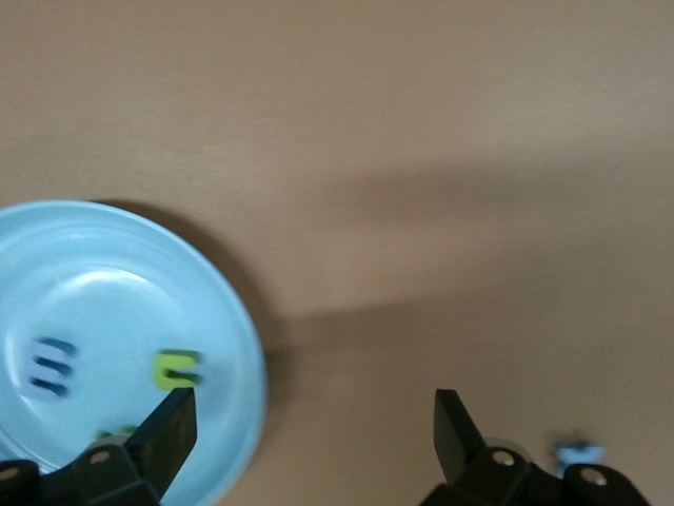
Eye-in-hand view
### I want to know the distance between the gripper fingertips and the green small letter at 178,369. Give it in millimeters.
113

